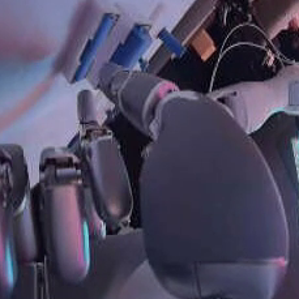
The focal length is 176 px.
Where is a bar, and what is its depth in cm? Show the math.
Pixel: (95, 49)
Endpoints: (75, 81), (111, 13)
Apparent size = √((111 - 75)² + (81 - 13)²) = 77 px
Actual size ≈ 4.9 cm
Distance = focal length · actual size / apparent size = 176 · 4.9 / 77 = 11.2 cm
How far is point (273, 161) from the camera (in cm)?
223.3
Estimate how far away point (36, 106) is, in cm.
13.4
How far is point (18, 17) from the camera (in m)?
0.064
